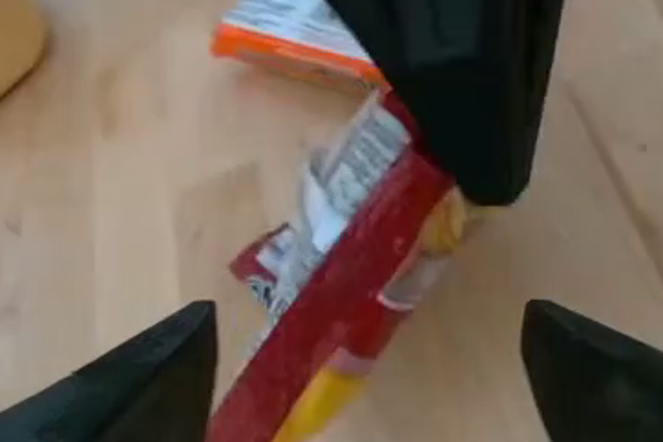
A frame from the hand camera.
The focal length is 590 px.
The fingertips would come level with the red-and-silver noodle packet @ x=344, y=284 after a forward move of 0.025 metres.
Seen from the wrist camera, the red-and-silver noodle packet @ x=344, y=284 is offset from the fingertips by 0.007 metres left.
